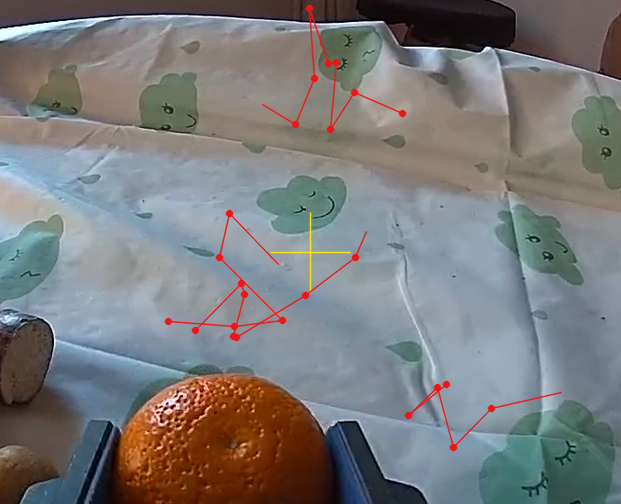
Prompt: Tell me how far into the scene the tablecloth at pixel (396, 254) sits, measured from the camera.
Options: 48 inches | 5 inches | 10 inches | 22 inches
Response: 10 inches

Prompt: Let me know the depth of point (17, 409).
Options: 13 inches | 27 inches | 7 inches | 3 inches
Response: 7 inches

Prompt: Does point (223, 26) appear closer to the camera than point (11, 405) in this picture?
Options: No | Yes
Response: No

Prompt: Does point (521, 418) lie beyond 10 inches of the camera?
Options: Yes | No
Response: No

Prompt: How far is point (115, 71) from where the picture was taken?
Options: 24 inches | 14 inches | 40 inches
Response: 14 inches

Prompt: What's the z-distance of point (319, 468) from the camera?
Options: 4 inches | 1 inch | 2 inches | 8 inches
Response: 4 inches

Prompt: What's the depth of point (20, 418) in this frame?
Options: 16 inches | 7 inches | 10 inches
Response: 7 inches

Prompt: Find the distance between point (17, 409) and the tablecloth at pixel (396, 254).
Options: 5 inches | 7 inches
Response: 7 inches

